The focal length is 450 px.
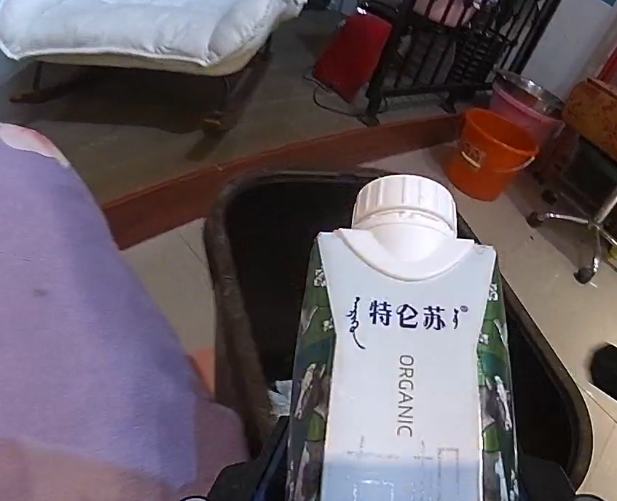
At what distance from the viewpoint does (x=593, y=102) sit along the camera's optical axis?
3.887ft

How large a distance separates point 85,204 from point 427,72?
152.5 centimetres

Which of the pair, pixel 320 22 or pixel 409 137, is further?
pixel 320 22

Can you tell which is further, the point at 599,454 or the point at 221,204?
the point at 599,454

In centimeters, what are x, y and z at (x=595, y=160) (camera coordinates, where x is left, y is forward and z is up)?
(-90.3, 121.3, 32.3)

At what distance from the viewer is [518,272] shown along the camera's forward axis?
1.295 metres

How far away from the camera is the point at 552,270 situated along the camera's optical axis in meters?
1.346

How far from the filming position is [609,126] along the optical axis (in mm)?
1149

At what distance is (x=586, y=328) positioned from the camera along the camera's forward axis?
1177 millimetres

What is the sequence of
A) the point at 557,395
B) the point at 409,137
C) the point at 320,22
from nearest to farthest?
1. the point at 557,395
2. the point at 409,137
3. the point at 320,22

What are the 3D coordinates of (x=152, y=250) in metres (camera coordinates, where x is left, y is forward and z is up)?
(0.379, 1.042, 0.009)

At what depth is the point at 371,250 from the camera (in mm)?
109

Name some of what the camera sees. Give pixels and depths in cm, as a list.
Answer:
- orange bucket [489,155]: 141.9 cm
- dark trash bin [234,286]: 25.0 cm
- white recliner [157,2]: 101.4 cm

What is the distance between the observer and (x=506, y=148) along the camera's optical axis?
53.45 inches

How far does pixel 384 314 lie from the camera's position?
0.096 meters

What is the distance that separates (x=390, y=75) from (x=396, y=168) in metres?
0.335

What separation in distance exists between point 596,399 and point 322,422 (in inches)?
48.54
